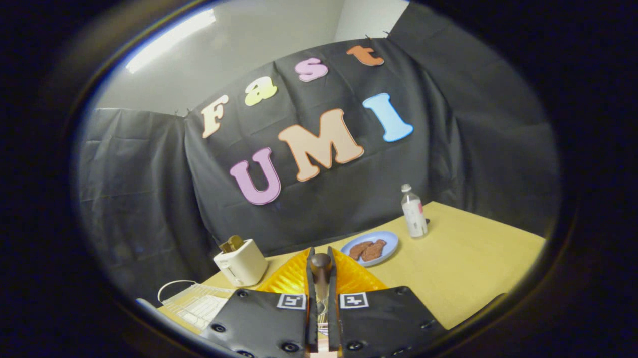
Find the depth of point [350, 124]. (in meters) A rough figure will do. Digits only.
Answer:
0.78
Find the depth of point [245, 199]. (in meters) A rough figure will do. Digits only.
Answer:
0.89
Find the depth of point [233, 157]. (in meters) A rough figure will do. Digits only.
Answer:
0.89
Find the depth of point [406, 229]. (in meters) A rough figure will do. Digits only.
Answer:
0.51
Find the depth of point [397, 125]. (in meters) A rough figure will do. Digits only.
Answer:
0.71
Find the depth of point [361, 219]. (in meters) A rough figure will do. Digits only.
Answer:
0.79
